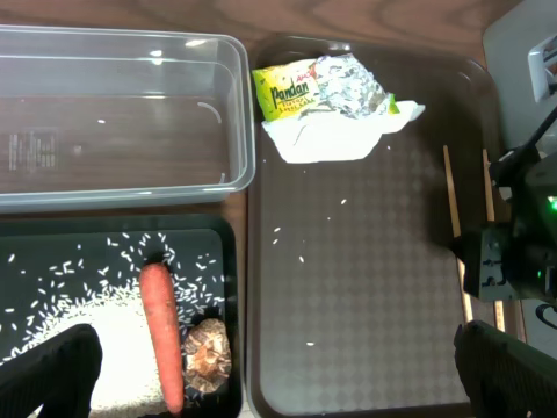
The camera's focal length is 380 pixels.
From the lens, point (12, 181) is about 346 millimeters away.
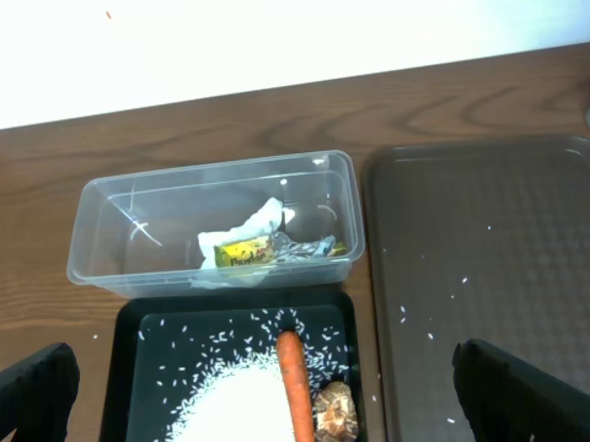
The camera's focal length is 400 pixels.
From the lens, point (296, 292) is about 466 millimeters away.
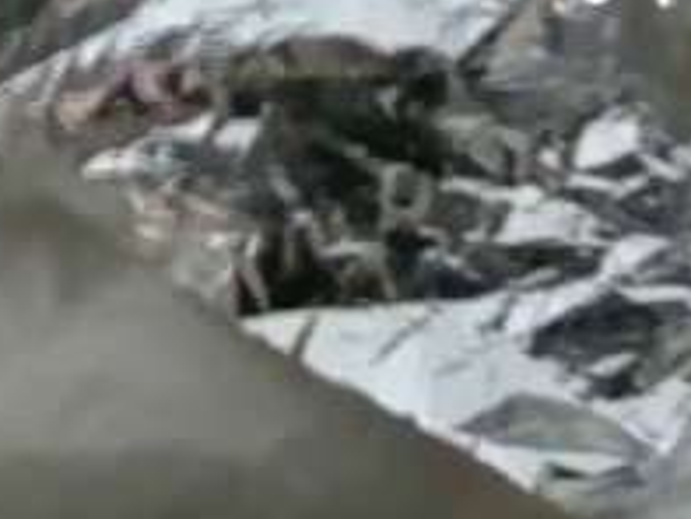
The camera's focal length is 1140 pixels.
From the lens, point (226, 1) is about 71 millimeters away.
